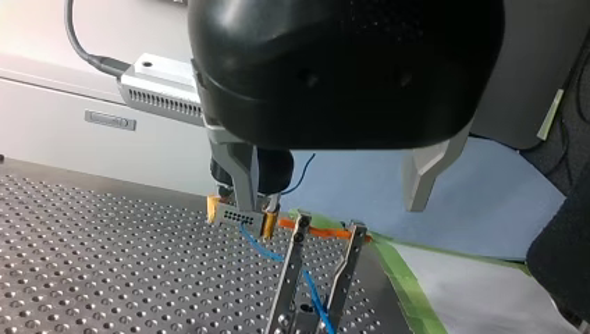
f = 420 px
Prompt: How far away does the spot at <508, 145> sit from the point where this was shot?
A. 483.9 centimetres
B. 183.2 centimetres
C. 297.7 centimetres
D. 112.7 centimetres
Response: D. 112.7 centimetres

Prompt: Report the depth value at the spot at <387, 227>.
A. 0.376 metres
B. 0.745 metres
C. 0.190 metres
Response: B. 0.745 metres

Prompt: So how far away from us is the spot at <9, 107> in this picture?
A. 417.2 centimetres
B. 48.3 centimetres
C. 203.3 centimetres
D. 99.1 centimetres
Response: D. 99.1 centimetres

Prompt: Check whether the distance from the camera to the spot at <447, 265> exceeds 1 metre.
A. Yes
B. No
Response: B. No

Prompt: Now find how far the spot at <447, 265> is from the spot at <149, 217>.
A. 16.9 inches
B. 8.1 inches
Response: A. 16.9 inches

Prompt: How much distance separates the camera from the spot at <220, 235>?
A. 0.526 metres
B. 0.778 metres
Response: A. 0.526 metres

